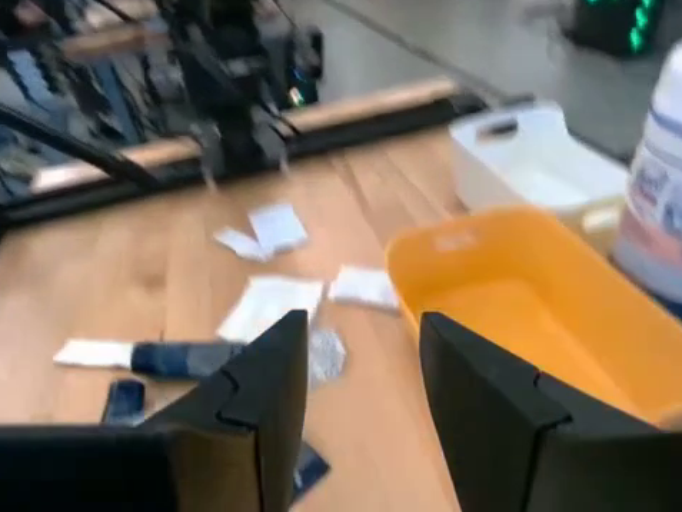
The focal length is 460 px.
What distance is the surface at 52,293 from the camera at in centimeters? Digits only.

50.8

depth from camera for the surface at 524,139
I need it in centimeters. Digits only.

56.0

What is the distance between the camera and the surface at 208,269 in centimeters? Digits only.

51.0

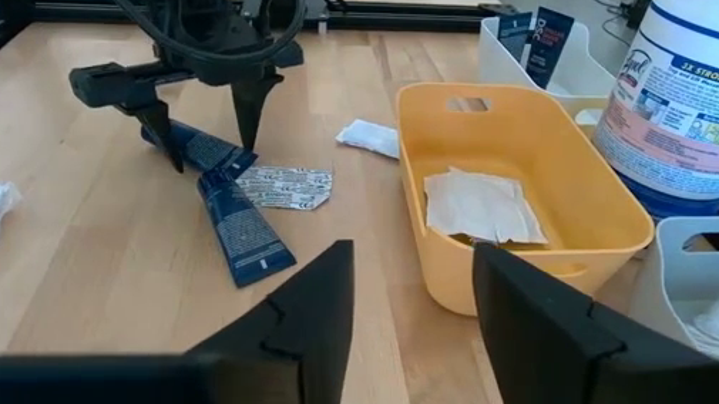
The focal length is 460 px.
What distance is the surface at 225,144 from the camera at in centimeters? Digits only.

42.7

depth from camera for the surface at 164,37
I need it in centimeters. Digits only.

28.9

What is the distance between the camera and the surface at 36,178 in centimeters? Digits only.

39.8

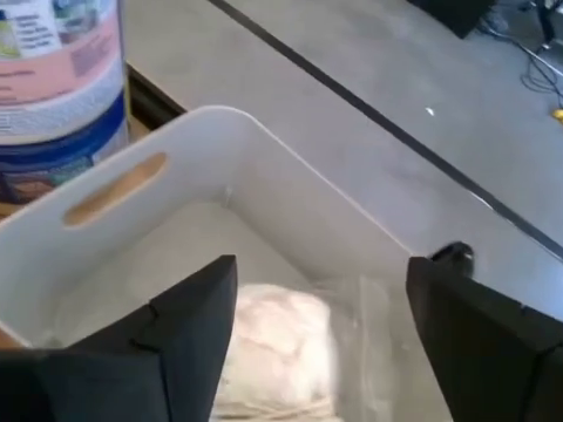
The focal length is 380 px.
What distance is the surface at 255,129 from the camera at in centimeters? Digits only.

20.0

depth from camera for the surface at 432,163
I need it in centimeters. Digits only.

162.5

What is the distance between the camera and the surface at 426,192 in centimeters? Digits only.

152.9

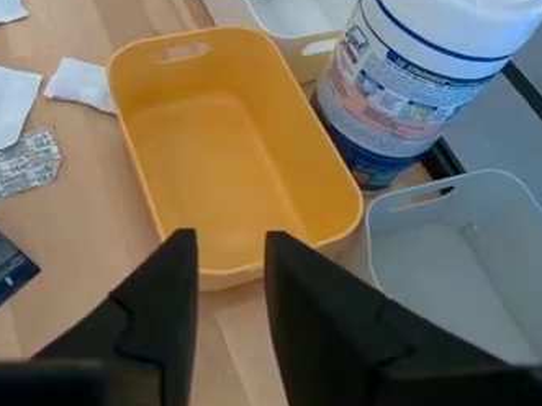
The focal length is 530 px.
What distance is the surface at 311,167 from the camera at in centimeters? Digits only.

42.9

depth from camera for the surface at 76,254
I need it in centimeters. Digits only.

39.7

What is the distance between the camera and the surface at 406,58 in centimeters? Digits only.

34.9

